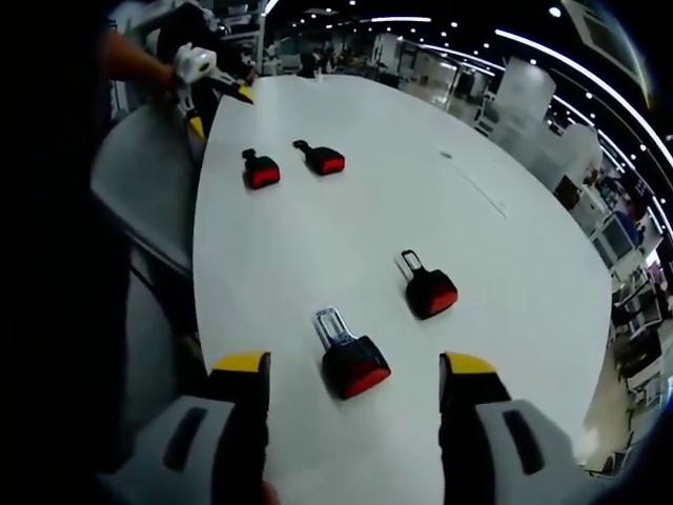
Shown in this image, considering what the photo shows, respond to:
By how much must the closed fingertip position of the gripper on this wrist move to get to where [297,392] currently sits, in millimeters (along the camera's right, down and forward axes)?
(-46, 60, 46)

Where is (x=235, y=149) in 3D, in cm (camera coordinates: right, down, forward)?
(-23.9, -23.9, 40.7)

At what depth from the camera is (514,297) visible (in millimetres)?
266

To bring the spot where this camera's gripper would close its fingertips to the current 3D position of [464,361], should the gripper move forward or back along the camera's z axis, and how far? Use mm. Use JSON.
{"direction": "back", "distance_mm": 40}

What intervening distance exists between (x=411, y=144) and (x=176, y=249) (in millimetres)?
581

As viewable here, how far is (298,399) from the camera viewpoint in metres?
0.168

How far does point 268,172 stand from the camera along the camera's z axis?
0.322 m

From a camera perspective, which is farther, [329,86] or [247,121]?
[329,86]

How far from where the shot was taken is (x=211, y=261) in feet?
0.782

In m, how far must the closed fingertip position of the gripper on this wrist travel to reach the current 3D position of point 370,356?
0.058

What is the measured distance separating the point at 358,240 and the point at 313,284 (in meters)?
0.087

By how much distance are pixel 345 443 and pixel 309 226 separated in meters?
0.256

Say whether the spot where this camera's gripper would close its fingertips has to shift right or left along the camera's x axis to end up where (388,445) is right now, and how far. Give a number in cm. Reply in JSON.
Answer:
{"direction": "right", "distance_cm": 3.7}

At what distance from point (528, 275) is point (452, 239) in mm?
176

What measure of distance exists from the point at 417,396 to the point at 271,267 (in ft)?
0.690

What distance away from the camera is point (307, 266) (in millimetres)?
254

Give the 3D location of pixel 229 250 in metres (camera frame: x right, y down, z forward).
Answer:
(-0.142, -0.009, 0.252)

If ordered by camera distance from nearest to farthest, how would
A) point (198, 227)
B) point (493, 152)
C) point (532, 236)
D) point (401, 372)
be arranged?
point (401, 372)
point (198, 227)
point (532, 236)
point (493, 152)

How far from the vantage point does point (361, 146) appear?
46.6 centimetres

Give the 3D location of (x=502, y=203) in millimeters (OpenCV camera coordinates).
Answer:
(384, -132, 429)

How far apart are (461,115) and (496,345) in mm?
4772

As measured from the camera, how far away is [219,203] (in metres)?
0.300

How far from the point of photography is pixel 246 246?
0.259 metres

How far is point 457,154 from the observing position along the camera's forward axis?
560 millimetres

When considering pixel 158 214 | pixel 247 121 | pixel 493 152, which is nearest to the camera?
pixel 158 214

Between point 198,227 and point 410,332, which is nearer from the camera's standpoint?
point 410,332

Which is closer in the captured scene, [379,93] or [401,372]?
[401,372]
